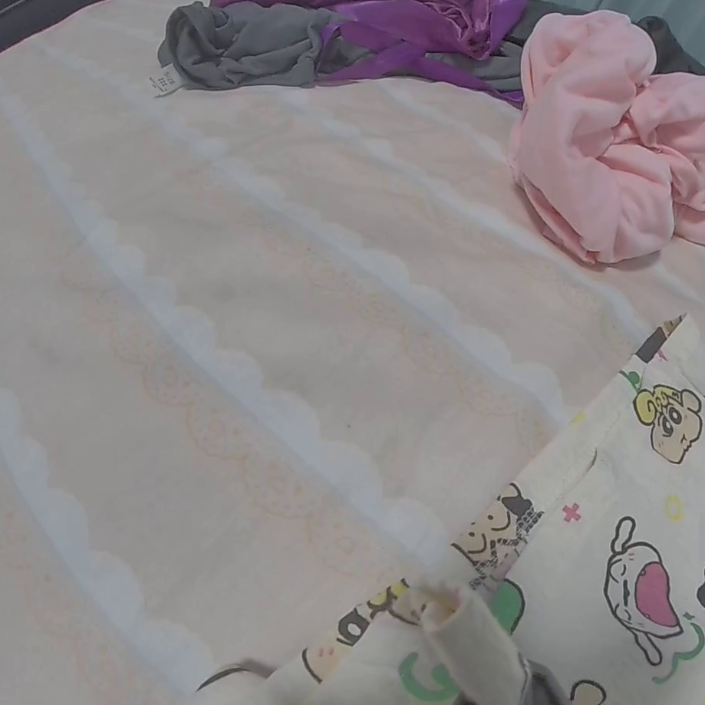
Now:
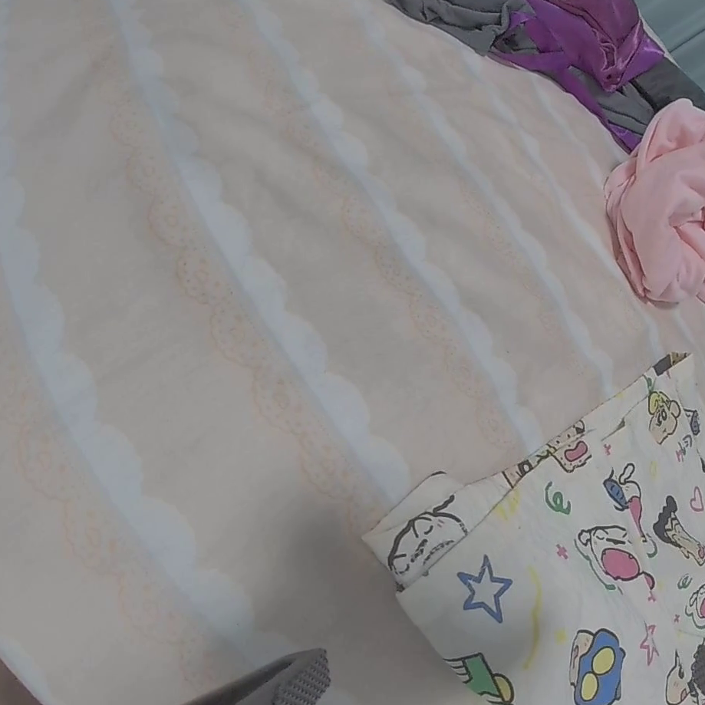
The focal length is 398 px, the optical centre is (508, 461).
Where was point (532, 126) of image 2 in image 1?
[381, 129]
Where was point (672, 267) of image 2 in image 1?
[610, 206]
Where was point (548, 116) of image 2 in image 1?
[408, 111]
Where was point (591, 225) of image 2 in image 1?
[489, 205]
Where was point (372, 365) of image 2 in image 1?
[142, 522]
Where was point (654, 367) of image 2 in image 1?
[638, 354]
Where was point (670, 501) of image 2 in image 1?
out of view
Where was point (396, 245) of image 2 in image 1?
[172, 347]
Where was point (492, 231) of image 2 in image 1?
[316, 268]
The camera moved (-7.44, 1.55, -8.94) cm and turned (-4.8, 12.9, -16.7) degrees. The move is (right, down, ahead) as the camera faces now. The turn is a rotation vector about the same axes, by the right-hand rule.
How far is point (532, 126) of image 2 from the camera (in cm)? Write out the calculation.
In image 1: (381, 129)
Lens distortion: too large to triangulate
Estimated depth ≈ 25.8 cm
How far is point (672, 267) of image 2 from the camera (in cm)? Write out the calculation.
In image 1: (610, 206)
Lens distortion: too large to triangulate
Estimated depth ≈ 27.1 cm
